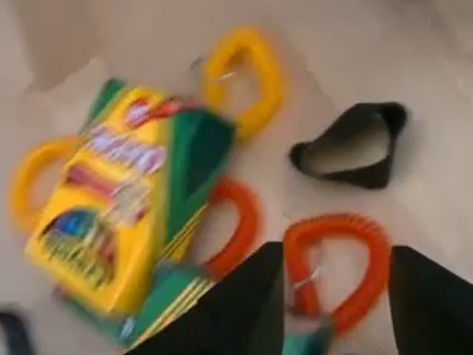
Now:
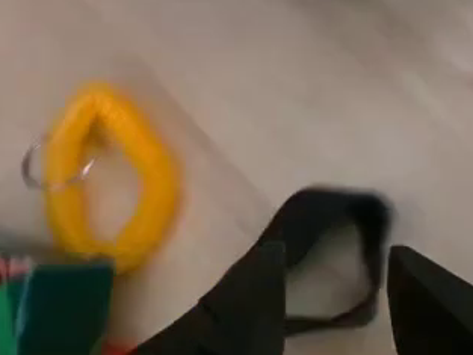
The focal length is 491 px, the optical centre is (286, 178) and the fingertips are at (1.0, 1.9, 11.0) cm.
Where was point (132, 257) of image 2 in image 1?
[247, 129]
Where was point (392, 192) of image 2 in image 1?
[412, 106]
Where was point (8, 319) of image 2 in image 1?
[184, 131]
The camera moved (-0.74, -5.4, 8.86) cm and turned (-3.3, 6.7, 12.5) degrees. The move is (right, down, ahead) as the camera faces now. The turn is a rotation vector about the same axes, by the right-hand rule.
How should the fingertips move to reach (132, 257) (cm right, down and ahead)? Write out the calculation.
Same point in image 1: (247, 129)
Lens distortion: small
With the camera's turn undone = (247, 129) rotated by (3.3, -6.7, -12.5) degrees = (175, 116)
Disparity in y = 116 - 257 = -141 px
Pixels from centre = 116 - 178 = -62 px
Depth = (focal length * move down - pixels from centre * move ahead) / disparity = (491 * (-5.4) - (-62) * 8.86) / (-141) = (-2651.4 - (-549.32)) / (-141) = -2102.08 / (-141) = 14.9 cm
Right of the camera = (x - centre x) * depth / focal length = (132 - 286) * 14.9 / 491 = -4.7 cm
Down from the camera = (y - centre y) * depth / focal length = (257 - 178) * 14.9 / 491 = 2.4 cm
From the fingertips = (right, down, depth) - fingertips = (-4.7, 2.4, 14.9) - (1.0, 1.9, 11.0) = (-5.7, 0.5, 3.9) cm
If I closed now, would that point be between the fingertips? no
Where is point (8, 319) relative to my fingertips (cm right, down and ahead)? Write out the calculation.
Same point in image 1: (184, 131)
Lens distortion: small
With the camera's turn undone = (184, 131) rotated by (3.3, -6.7, -12.5) degrees = (111, 131)
Disparity in y = 131 - 319 = -188 px
Pixels from centre = 131 - 178 = -47 px
Depth = (focal length * move down - pixels from centre * move ahead) / disparity = (491 * (-5.4) - (-47) * 8.86) / (-188) = (-2651.4 - (-416.42)) / (-188) = -2234.98 / (-188) = 11.9 cm
Right of the camera = (x - centre x) * depth / focal length = (8 - 286) * 11.9 / 491 = -6.7 cm
Down from the camera = (y - centre y) * depth / focal length = (319 - 178) * 11.9 / 491 = 3.4 cm
From the fingertips = (right, down, depth) - fingertips = (-6.7, 3.4, 11.9) - (1.0, 1.9, 11.0) = (-7.7, 1.5, 0.9) cm
If I closed now, would that point be between the fingertips? no
